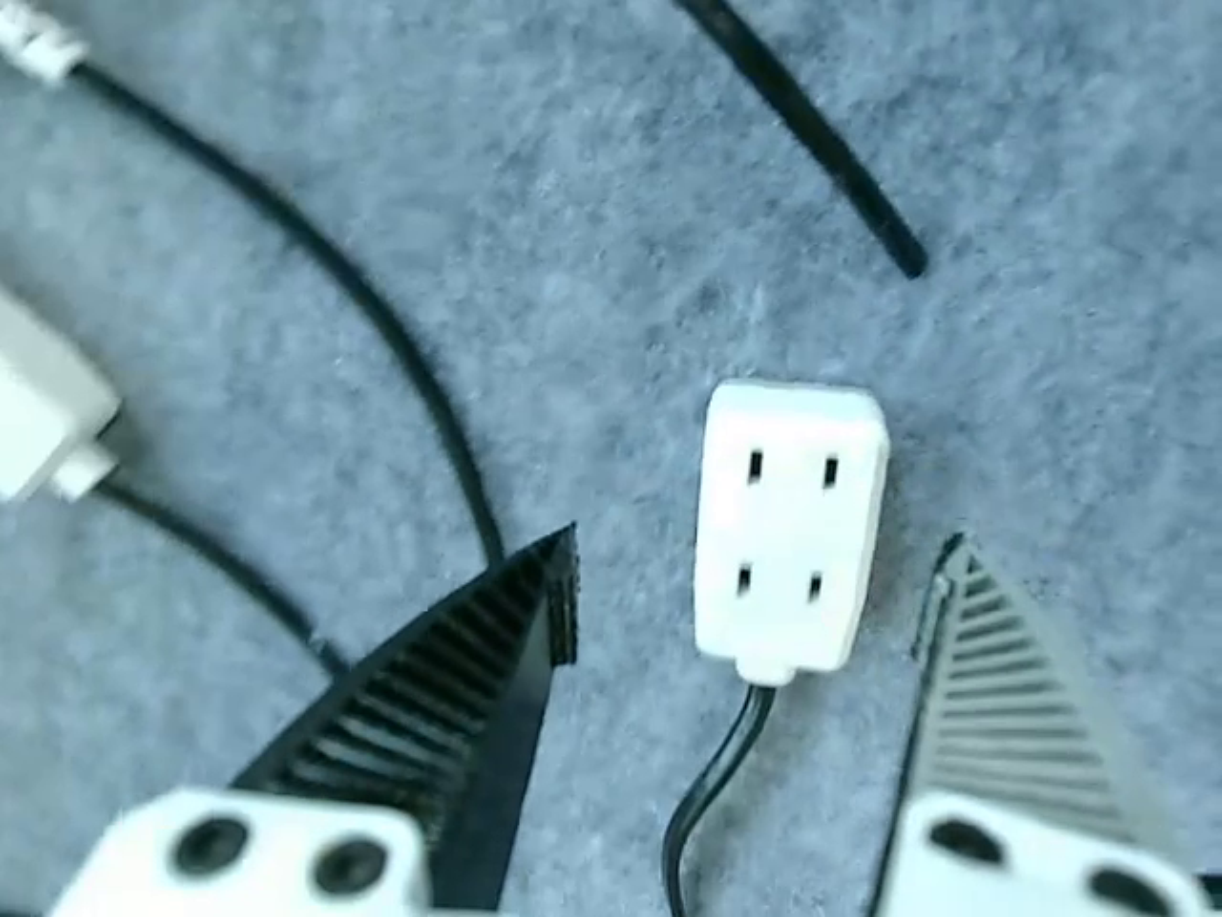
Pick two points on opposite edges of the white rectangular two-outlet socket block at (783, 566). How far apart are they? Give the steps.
True span ≈ 5.8 cm
Edge pixels: (772, 686), (802, 384)
Apparent span = sqrt((802 - 772)^2 + (686 - 384)^2) = 303 px
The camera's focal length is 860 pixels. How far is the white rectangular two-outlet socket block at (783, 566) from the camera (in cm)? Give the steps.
Distance from the camera = focal length * true span / apparent span = 860 * 5.8 / 303 = 16.5 cm
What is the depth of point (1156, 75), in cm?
13.1
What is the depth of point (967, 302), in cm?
14.5
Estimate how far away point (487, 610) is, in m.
0.114
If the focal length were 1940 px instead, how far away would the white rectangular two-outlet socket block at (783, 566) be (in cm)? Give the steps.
Distance from the camera = focal length * true span / apparent span = 1940 * 5.8 / 303 = 37.1 cm
